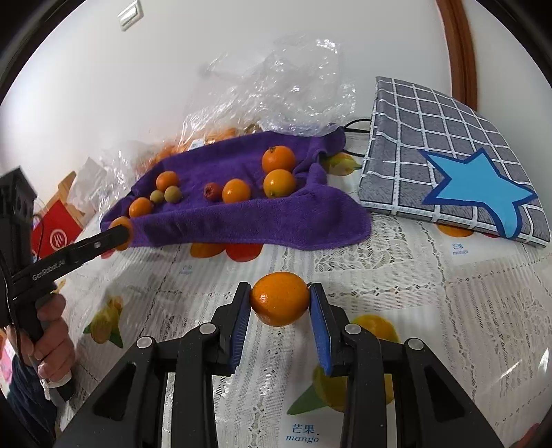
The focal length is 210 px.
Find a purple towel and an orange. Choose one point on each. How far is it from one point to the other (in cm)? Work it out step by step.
Purple towel: pixel (319, 216), depth ≈ 16.1 cm
Orange: pixel (280, 297), depth ≈ 10.5 cm
Gap across the image ≈ 5.5 cm
Depth gap = 16.1 - 10.5 = 5.6 cm
Total distance = √(gap across the image² + depth gap²) = √(5.5² + 5.6²) = 7.8 cm
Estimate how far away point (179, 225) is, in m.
0.20
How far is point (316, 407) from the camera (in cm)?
8.7
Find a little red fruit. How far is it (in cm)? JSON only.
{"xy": [211, 190], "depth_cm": 24.7}
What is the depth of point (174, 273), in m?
0.19
